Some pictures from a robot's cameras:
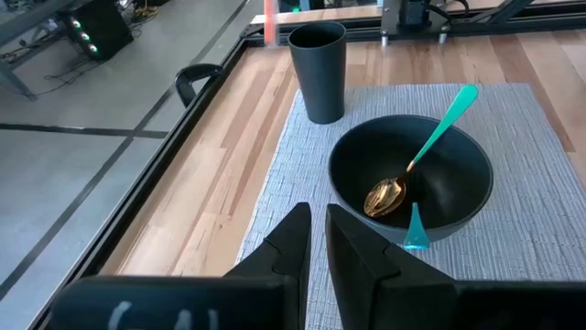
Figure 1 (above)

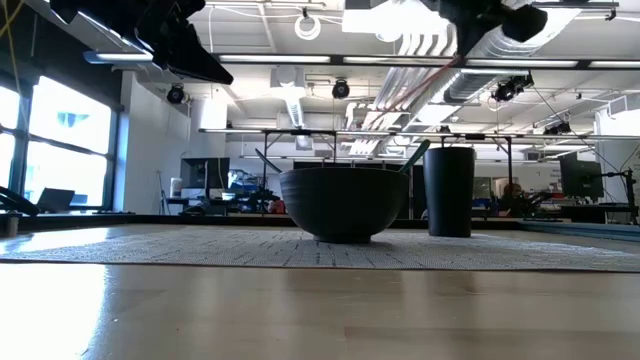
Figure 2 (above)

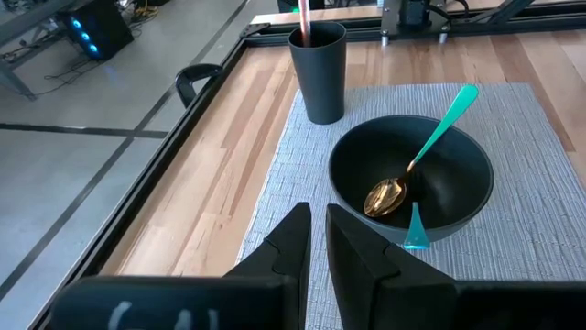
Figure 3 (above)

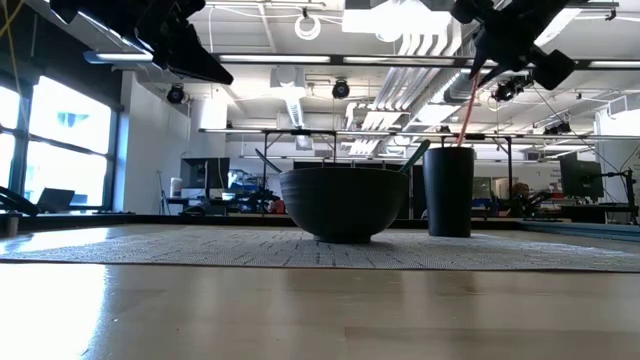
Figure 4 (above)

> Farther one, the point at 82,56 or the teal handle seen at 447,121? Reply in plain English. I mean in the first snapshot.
I'd go with the point at 82,56.
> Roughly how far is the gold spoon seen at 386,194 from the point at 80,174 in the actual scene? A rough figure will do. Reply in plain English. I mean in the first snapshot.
2.2 meters or so.
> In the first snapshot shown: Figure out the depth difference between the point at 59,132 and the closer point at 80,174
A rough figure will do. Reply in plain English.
Looks like 0.4 meters.
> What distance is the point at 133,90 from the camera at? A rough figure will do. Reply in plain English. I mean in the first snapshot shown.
Looks like 2.6 meters.
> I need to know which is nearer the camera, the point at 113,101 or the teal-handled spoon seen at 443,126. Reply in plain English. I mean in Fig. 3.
That would be the teal-handled spoon seen at 443,126.
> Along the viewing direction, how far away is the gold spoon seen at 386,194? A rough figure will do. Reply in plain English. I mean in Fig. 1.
I'd estimate 0.3 meters.
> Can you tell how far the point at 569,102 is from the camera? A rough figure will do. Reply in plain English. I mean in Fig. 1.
Looks like 0.4 meters.
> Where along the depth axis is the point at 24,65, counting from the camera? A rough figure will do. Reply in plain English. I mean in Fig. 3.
3.2 meters or so.
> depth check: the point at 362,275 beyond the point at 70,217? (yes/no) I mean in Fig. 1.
No.
